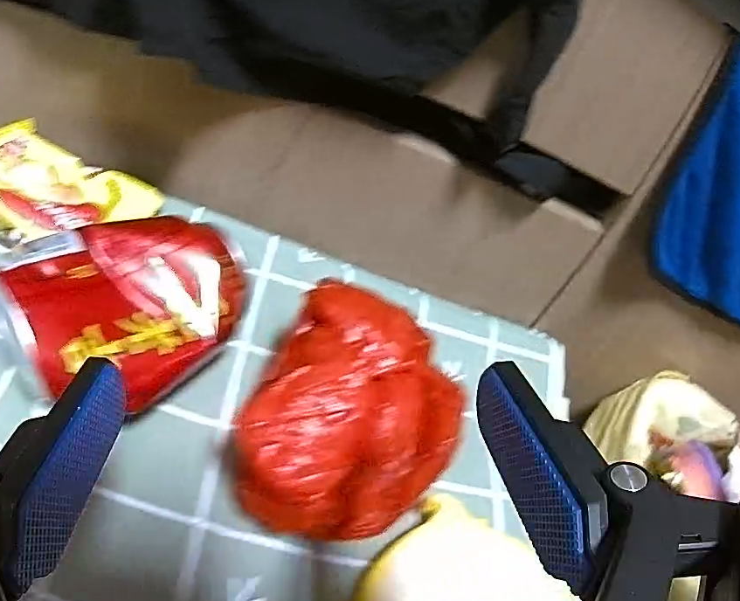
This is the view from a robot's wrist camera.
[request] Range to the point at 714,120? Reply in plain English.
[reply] Approximately 0.267 m.
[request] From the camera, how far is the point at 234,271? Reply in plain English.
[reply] Roughly 0.228 m from the viewpoint.
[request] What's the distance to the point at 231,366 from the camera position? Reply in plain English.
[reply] It's roughly 0.252 m from the lens.
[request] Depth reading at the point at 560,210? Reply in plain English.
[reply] About 0.324 m.
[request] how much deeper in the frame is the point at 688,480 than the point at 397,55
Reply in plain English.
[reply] Estimated 0.054 m.
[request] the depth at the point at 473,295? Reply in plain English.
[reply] About 0.362 m.
